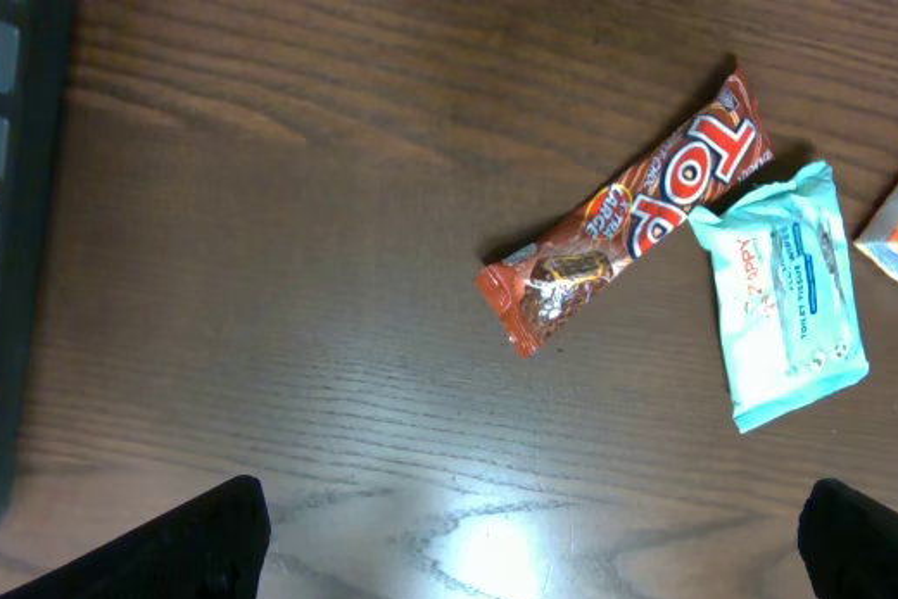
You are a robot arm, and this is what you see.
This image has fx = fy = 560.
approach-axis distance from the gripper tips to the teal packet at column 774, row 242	19.5 cm.
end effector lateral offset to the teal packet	Right 12.1 cm.
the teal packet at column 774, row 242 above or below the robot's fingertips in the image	Above.
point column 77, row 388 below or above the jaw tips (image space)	Above.
